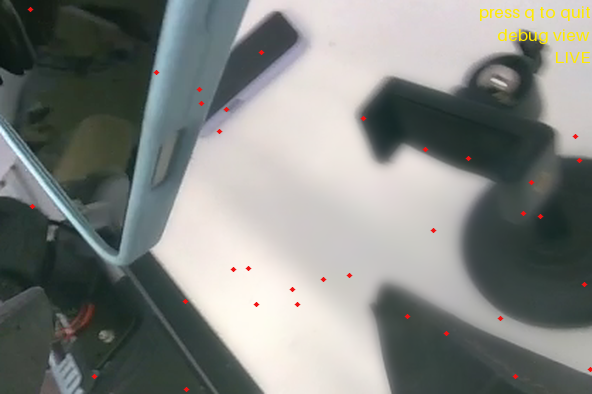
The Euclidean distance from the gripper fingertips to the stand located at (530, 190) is 5 inches.
